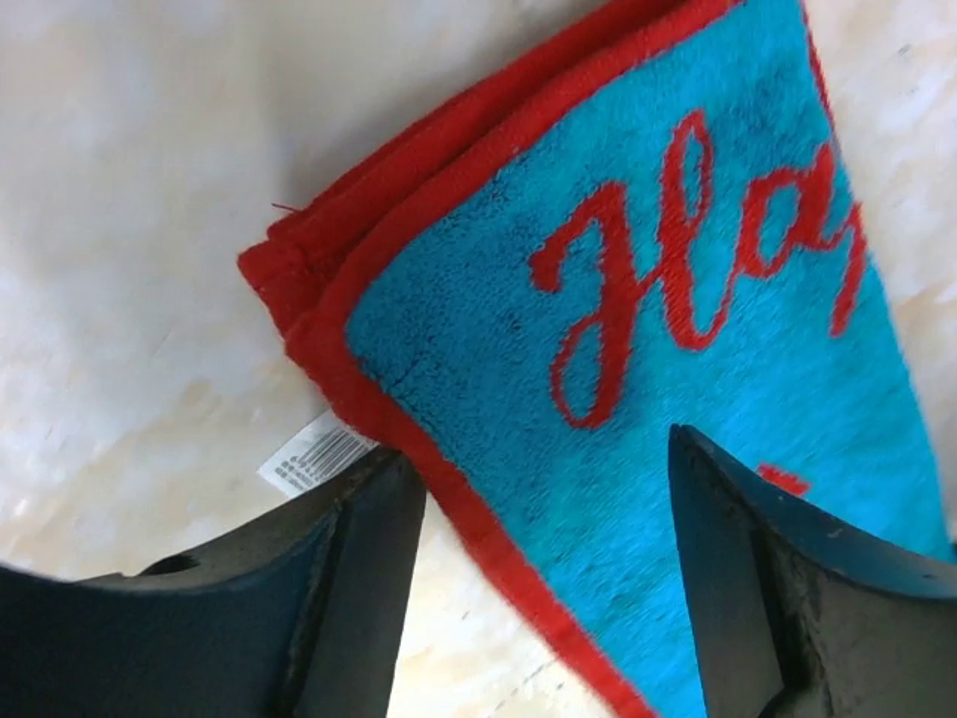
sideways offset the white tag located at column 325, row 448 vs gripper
Left: 5 centimetres
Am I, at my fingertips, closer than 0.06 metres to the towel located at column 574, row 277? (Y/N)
Y
